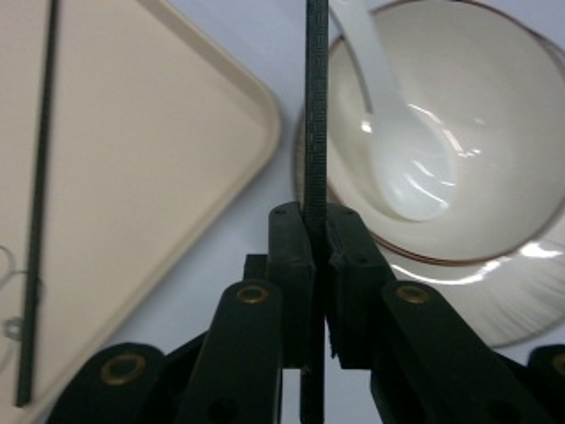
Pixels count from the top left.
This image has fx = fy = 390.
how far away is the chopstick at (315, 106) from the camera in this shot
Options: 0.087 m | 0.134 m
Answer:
0.087 m
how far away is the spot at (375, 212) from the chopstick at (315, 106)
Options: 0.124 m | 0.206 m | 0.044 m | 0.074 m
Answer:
0.124 m
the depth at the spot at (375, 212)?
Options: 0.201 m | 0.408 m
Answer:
0.201 m
